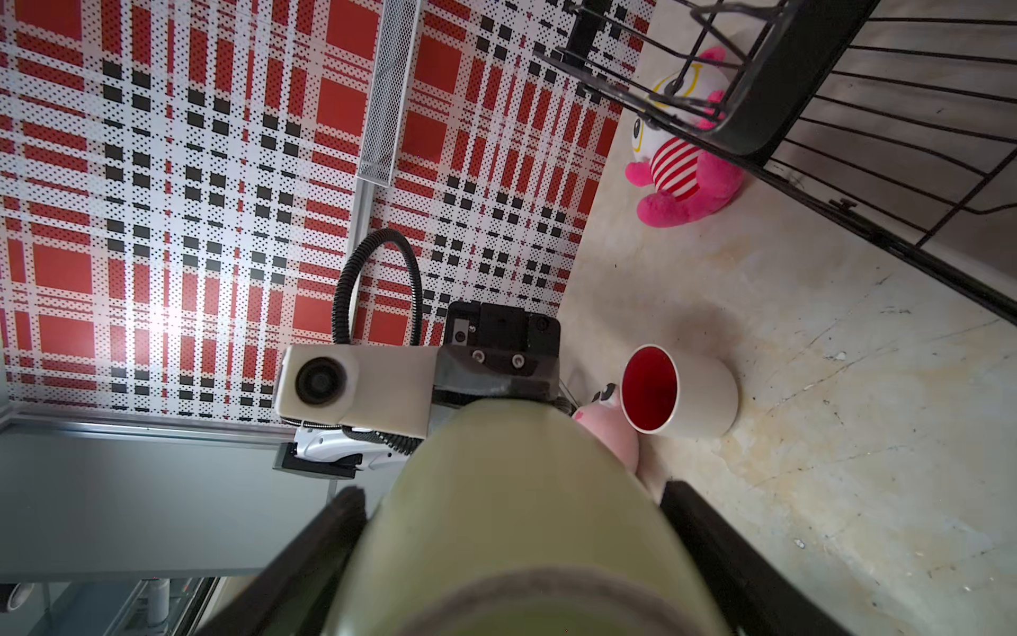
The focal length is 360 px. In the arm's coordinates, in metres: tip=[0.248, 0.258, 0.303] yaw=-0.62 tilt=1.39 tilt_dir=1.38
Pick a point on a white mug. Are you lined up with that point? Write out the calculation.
White mug: at (679, 389)
Spot straight below the gripper: (514, 515)
Gap right in the image ≈ -0.112 m (measured parallel to the ground, though from here the point appears right of the landing spot)
Gap up in the image ≈ 0.124 m
Image right, in the arm's axes = (cos(yaw), sin(yaw)) = (cos(-0.62), sin(-0.62)) = (0.814, -0.581)
Image up, in the arm's axes = (-sin(yaw), cos(yaw)) = (0.581, 0.814)
Move = gap right × image right + gap up × image up = -0.112 × (0.814, -0.581) + 0.124 × (0.581, 0.814) = (-0.019, 0.166) m
New position = tip + move = (0.248, 0.258) + (-0.019, 0.166) = (0.229, 0.424) m
Distance to move = √((-0.019)² + 0.166²) = 0.167 m
Lined up (within 0.02 m)? 0.167 ≥ 0.02, so no
